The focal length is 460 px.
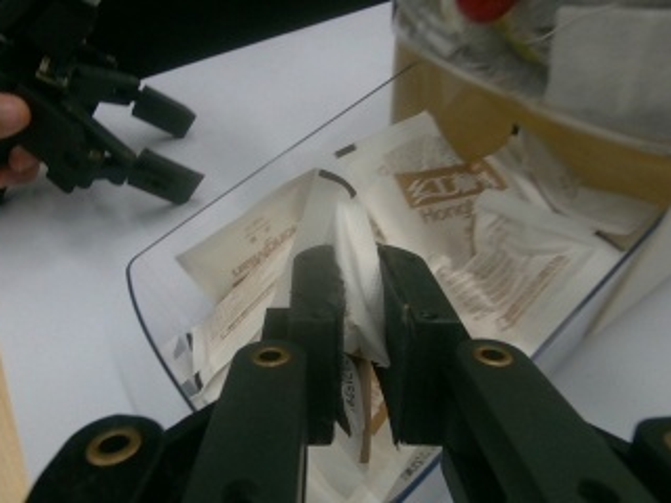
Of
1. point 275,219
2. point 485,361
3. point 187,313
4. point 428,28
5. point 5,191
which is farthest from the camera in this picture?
point 5,191

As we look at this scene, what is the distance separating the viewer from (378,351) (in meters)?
0.09

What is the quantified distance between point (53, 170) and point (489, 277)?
229mm

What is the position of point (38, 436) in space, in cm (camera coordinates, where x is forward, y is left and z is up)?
(17.8, 12.0, -7.5)

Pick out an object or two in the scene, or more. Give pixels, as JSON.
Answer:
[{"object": "white sachet", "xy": [344, 225]}]

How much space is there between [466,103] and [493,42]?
60mm

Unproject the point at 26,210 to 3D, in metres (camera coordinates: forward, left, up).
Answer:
(0.275, 0.194, 0.026)

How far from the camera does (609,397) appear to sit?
0.19 m

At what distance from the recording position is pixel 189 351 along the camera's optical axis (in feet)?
0.61

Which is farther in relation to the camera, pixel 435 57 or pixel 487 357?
pixel 435 57

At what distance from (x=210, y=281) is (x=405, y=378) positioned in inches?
5.01

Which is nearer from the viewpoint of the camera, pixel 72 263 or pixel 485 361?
pixel 485 361

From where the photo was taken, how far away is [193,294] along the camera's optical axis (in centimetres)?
22.0

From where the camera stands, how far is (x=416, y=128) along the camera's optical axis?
0.670ft

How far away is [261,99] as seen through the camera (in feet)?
1.21

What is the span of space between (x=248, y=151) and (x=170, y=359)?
0.17m

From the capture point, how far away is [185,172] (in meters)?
0.26

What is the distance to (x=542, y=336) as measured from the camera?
138 mm
